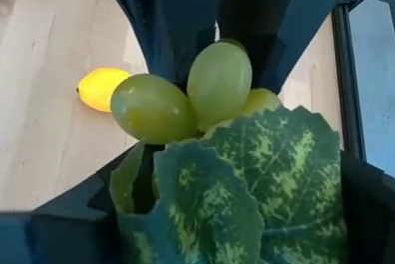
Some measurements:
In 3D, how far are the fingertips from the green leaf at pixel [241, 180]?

0.040 meters

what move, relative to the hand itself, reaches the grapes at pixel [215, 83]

left by 0.003 meters, up by 0.028 meters and back by 0.009 meters

